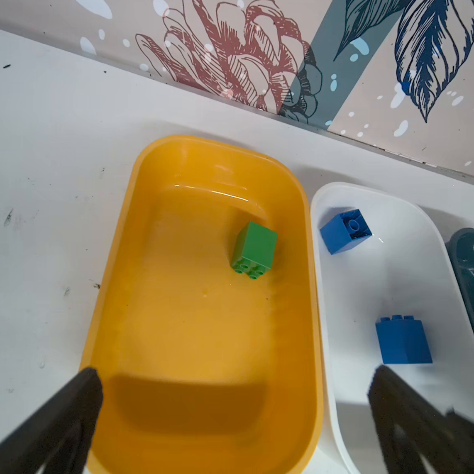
Side of the yellow tub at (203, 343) with respect to the end effector: left or right?

Left.

Side of the blue brick at (402, 338) with respect to the end effector: left or right?

Right.

Side of the green lego with respect to the end effector: left or right?

Right.

